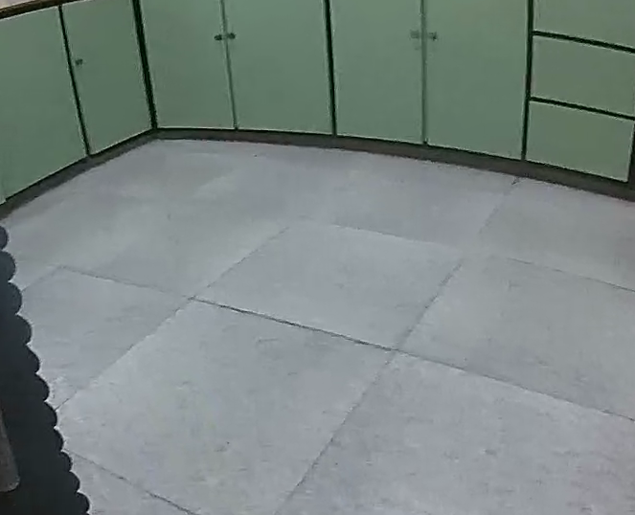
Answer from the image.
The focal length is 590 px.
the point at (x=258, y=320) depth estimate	4.0 ft
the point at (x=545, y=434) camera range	2.8 ft
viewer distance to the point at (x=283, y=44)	7.1 ft
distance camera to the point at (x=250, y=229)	5.3 ft
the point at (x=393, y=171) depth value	6.5 ft
